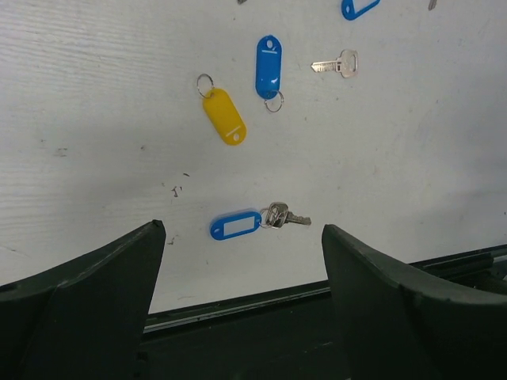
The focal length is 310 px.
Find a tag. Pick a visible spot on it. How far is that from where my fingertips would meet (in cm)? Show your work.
Where the fingertips would meet: pixel (241, 229), depth ≈ 14.9 cm
Tag: pixel (219, 107), depth ≈ 24.3 cm
Forward = object depth - fingertip depth = 24.3 - 14.9 = 9.4 cm
Right of the fingertips ≈ -2.1 cm
Down from the fingertips ≈ -8.4 cm
Total distance = sqrt(forward^2 + right^2 + down^2) = sqrt(9.4^2 + (-2.1)^2 + (-8.4)^2) = 12.8 cm
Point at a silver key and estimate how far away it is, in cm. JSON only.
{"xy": [345, 63], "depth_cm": 28.6}
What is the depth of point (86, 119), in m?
0.208
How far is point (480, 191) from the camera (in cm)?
44.6
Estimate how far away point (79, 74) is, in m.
0.200
